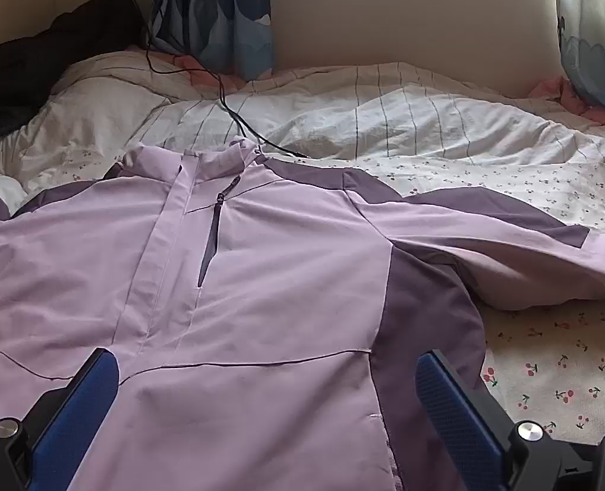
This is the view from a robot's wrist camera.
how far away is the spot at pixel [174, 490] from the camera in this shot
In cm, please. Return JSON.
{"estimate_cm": 15.7}
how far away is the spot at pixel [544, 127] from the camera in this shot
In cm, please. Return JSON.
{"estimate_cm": 61.8}
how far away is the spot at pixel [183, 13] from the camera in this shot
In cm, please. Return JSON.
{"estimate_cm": 76.9}
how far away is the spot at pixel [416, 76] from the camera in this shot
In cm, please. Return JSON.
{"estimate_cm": 80.8}
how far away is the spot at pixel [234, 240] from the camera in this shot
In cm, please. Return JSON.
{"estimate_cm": 34.8}
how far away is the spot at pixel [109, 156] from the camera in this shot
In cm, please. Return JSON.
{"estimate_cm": 56.8}
